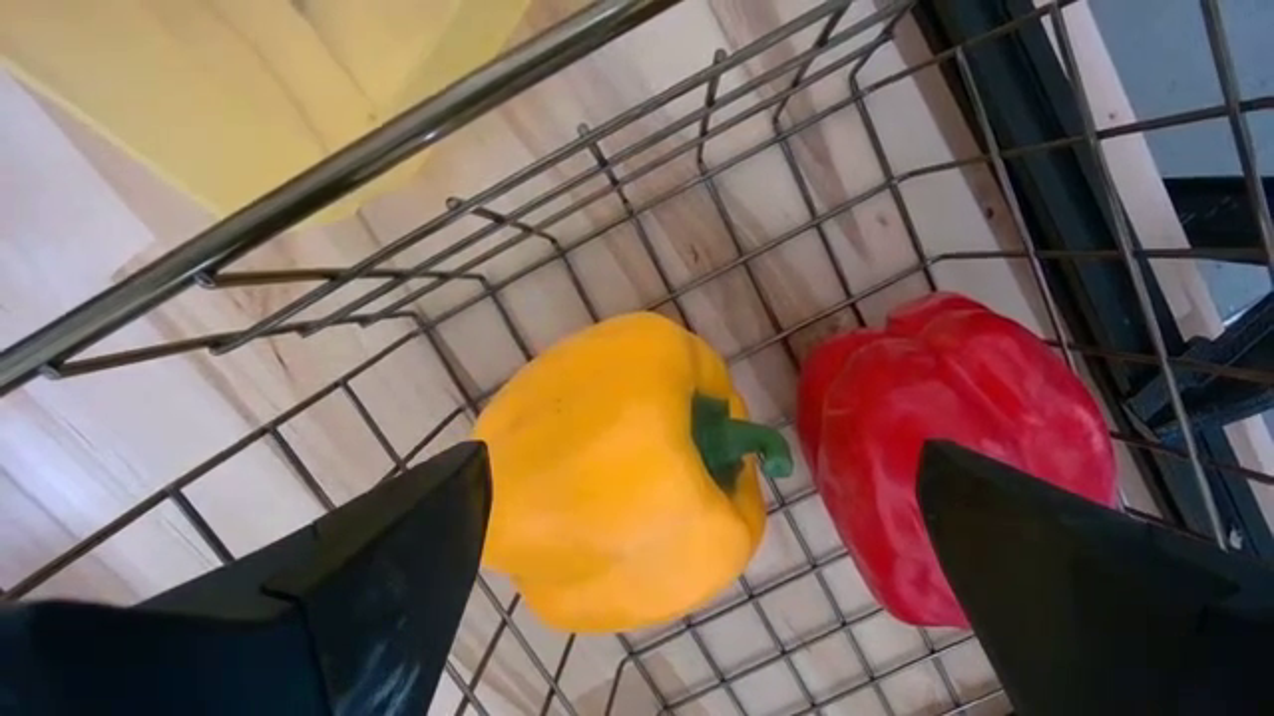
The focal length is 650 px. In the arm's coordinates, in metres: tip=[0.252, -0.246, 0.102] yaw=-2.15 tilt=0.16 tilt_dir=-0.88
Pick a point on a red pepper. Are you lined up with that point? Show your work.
Red pepper: at (952, 376)
Going straight down, the gripper lands at: (688, 416)
Error right in the picture ≈ 0.063 m
Error up in the picture ≈ 0.006 m
Picture right, in the arm's axes = (cos(yaw), sin(yaw)) = (cos(-2.15), sin(-2.15)) = (-0.547, -0.837)
Picture up, in the arm's axes = (-sin(yaw), cos(yaw)) = (0.837, -0.547)
Move = error right × picture right + error up × picture up = 0.063 × (-0.547, -0.837) + 0.006 × (0.837, -0.547) = (-0.029, -0.056) m
Goal = tip + move = (0.252, -0.246) + (-0.029, -0.056) = (0.223, -0.302) m
Distance to move = √((-0.029)² + (-0.056)²) = 0.063 m
Lined up (within 0.02 m)? 0.063 ≥ 0.02, so no
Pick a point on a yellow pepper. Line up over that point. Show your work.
Yellow pepper: at (622, 438)
Going straight down, the gripper lands at: (688, 416)
Error right in the picture ≈ -0.014 m
Error up in the picture ≈ -0.003 m
Picture right, in the arm's axes = (cos(yaw), sin(yaw)) = (cos(-2.15), sin(-2.15)) = (-0.547, -0.837)
Picture up, in the arm's axes = (-sin(yaw), cos(yaw)) = (0.837, -0.547)
Move = error right × picture right + error up × picture up = -0.014 × (-0.547, -0.837) + (-0.003) × (0.837, -0.547) = (0.005, 0.013) m
Goal = tip + move = (0.252, -0.246) + (0.005, 0.013) = (0.257, -0.233) m
Distance to move = √(0.005² + 0.013²) = 0.014 m
Lined up already (within 0.02 m)? 0.014 < 0.02, so yes
